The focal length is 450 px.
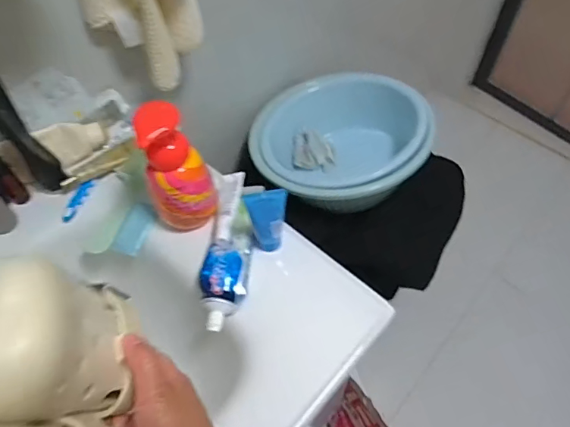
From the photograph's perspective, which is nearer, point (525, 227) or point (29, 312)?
point (29, 312)

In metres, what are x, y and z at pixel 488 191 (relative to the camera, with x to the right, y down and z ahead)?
(0.803, -0.089, 1.737)

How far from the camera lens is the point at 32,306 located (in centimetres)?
26.4

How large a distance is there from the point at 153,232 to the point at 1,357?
0.32m

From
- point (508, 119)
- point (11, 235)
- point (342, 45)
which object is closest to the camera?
point (11, 235)

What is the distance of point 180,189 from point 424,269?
1.922 feet

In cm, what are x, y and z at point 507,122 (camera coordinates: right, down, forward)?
(82.4, -33.8, 162.7)

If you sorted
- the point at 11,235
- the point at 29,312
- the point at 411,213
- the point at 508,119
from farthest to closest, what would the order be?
the point at 508,119
the point at 411,213
the point at 11,235
the point at 29,312

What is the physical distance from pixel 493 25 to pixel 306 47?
27.34 inches

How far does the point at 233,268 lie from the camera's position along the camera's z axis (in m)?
0.50

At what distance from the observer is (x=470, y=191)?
5.789 ft

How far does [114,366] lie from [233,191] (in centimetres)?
26.4

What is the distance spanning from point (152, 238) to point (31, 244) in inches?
6.12

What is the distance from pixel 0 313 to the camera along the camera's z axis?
0.25 metres

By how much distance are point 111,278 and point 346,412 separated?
674 mm

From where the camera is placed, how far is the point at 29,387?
25.1cm

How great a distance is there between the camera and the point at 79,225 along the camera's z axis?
1.854 ft

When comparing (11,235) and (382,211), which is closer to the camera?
(11,235)

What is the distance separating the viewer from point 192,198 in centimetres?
49.5

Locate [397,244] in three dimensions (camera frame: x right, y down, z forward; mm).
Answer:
(228, 62, 898)

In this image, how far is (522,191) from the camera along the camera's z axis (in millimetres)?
1665

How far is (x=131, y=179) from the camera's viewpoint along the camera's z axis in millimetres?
575

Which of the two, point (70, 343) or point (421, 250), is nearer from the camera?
point (70, 343)
